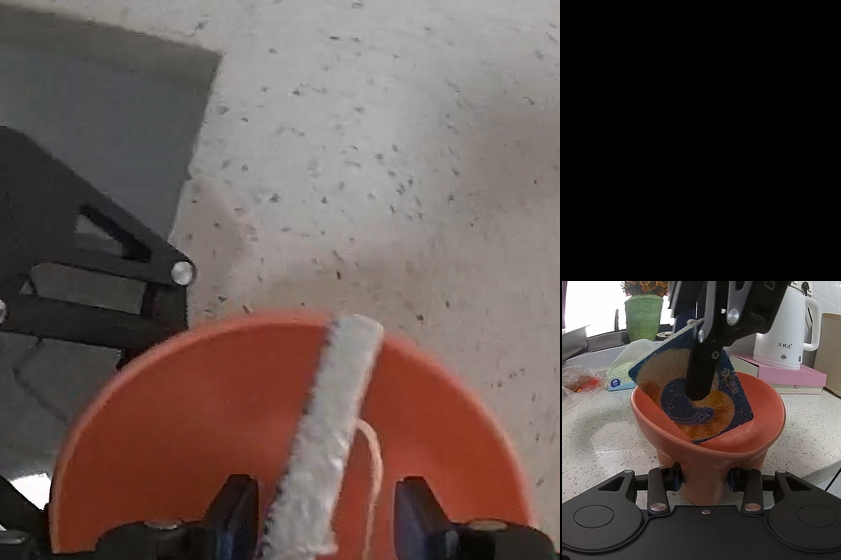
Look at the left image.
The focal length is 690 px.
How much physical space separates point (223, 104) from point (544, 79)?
14.0 cm

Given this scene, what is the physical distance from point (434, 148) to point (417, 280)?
0.178 feet

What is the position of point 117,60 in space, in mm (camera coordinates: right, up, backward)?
(-64, 85, -261)

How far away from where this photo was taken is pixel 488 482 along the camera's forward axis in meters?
0.181

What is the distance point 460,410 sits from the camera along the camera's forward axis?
17.8 centimetres

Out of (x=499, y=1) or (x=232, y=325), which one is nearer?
(x=232, y=325)

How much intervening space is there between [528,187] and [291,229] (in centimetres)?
10.1

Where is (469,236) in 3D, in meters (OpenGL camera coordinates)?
(0.074, 0.017, -0.272)

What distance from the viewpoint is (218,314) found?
25.5 cm

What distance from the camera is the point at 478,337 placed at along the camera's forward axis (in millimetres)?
268

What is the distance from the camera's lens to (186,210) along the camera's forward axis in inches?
10.15

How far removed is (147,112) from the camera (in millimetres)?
260

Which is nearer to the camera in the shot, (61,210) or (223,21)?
(61,210)

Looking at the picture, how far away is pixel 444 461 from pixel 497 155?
5.60 inches

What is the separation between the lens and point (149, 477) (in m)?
0.197

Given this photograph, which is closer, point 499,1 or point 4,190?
point 4,190

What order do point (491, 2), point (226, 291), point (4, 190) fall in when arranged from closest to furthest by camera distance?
point (4, 190) → point (226, 291) → point (491, 2)

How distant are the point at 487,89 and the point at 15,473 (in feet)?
0.789

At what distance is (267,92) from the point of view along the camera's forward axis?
0.267 metres

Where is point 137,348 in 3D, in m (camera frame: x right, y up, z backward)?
(-0.041, -0.019, -0.200)

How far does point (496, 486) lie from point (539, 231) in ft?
0.438

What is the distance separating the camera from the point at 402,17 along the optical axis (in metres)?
0.279

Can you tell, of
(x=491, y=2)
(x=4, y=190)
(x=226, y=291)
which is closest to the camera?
(x=4, y=190)
